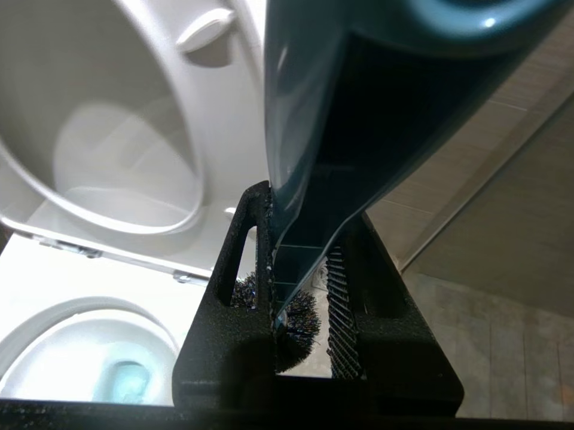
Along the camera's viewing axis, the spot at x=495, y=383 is 892mm out.
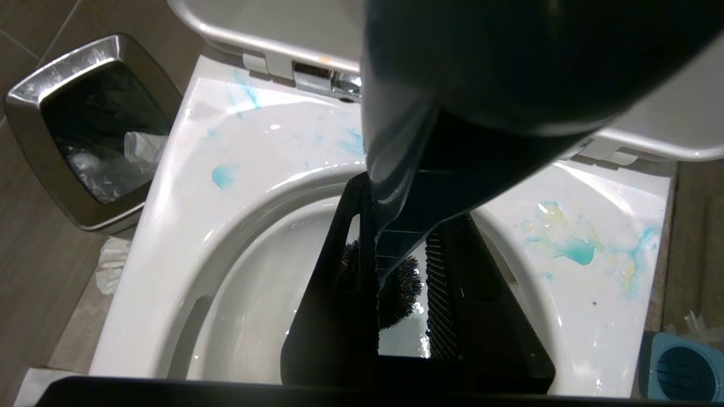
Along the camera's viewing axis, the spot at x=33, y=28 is 454mm out.
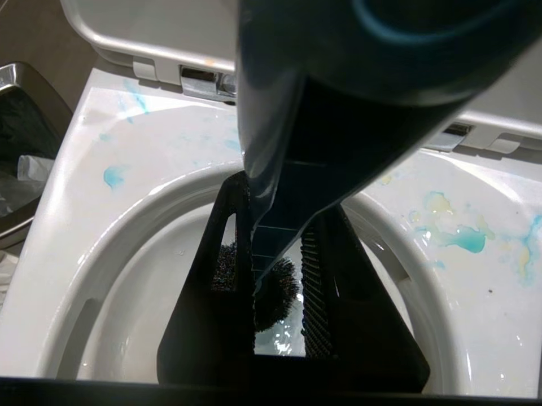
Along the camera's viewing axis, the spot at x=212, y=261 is 88mm out.
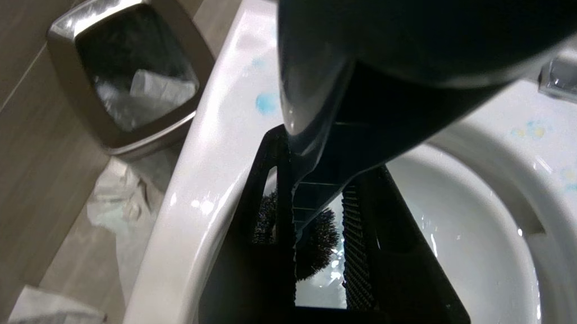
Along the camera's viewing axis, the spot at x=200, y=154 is 284mm out.
